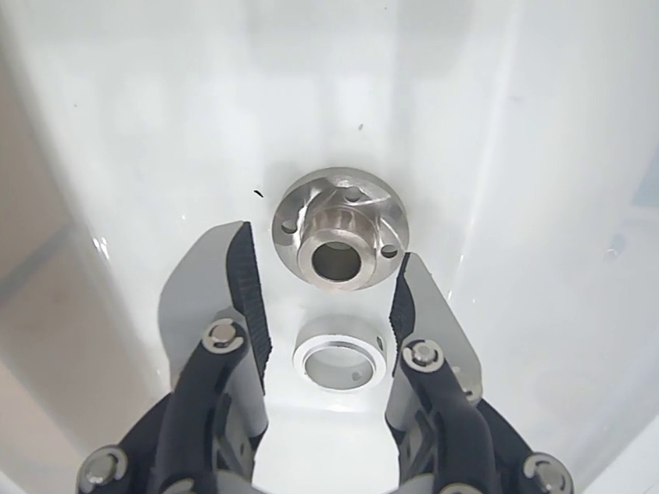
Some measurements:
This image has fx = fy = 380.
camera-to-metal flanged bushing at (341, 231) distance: 5.3 in
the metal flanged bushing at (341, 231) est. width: 2.1 in
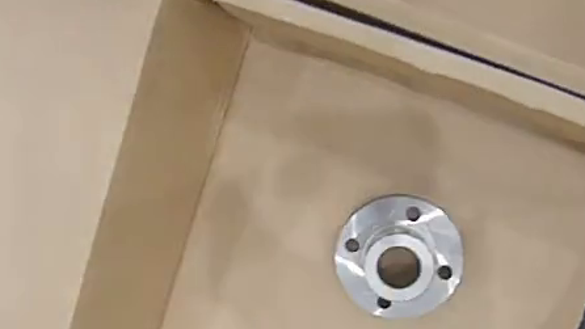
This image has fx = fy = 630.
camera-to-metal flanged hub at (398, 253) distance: 11.1 in
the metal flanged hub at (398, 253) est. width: 2.2 in
